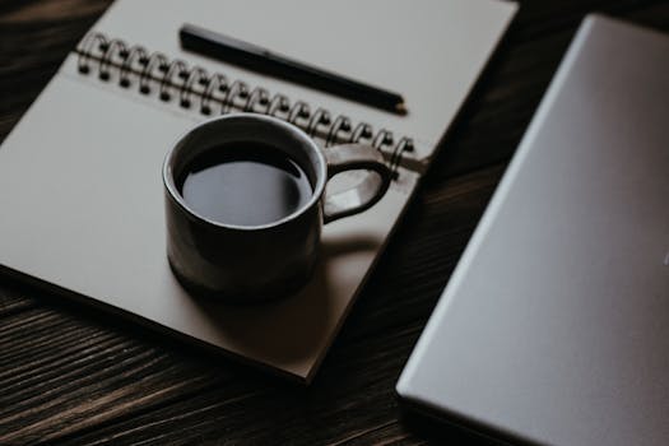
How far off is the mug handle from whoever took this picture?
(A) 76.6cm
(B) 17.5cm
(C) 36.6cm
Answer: (A) 76.6cm
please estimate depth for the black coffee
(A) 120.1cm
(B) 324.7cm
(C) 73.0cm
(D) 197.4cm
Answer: (C) 73.0cm
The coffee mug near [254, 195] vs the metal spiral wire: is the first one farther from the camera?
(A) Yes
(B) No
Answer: (B) No
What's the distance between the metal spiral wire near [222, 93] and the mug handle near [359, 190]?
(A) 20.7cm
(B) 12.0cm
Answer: (B) 12.0cm
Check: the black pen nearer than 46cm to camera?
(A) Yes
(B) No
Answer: (B) No
